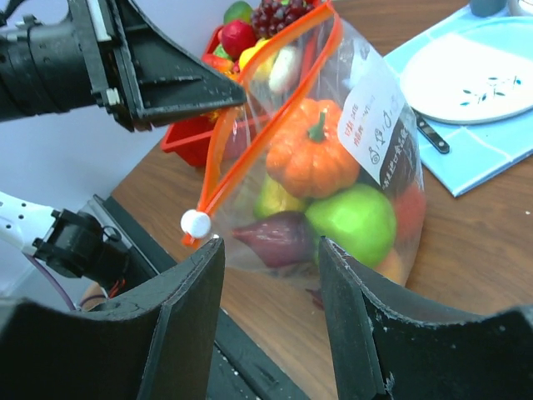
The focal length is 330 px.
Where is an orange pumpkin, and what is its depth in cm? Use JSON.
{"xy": [308, 160], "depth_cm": 23.3}
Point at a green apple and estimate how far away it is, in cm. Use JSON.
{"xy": [356, 217], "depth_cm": 24.5}
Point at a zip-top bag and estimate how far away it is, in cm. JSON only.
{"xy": [330, 168], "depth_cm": 23.7}
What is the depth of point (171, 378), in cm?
7.3
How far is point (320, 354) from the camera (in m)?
0.350
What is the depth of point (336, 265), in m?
0.111
